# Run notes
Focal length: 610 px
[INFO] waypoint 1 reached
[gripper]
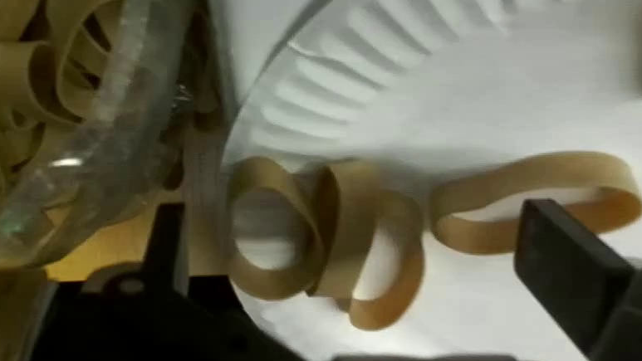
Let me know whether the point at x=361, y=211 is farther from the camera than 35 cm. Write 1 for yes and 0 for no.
0

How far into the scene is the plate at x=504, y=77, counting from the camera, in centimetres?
16.5 cm

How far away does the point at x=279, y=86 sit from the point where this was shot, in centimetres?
16.1 cm

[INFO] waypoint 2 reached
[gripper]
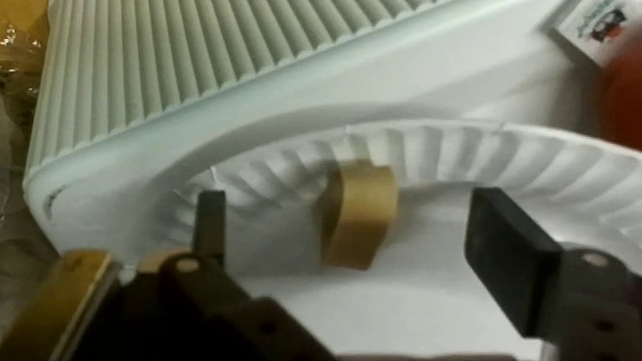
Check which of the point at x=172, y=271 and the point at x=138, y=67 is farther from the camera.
the point at x=138, y=67

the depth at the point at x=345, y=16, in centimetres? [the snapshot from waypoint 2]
19.0 cm

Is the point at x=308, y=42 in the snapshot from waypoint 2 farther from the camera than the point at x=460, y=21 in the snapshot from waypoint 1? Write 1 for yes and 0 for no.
1

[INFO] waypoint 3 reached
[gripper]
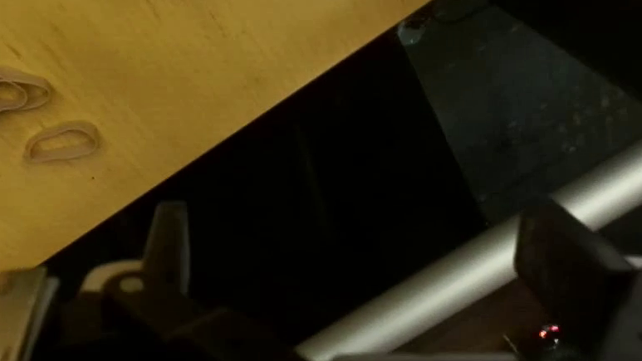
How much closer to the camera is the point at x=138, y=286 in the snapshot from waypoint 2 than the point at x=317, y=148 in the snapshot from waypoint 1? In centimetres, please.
5.8 cm

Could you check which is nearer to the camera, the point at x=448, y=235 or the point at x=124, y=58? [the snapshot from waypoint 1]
the point at x=124, y=58

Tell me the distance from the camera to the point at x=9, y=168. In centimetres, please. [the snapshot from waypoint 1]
20.1 cm

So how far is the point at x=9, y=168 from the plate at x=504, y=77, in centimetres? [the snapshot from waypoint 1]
16.1 cm

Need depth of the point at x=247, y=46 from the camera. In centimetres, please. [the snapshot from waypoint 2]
19.4 cm

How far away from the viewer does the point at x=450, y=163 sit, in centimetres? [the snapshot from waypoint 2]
17.0 cm

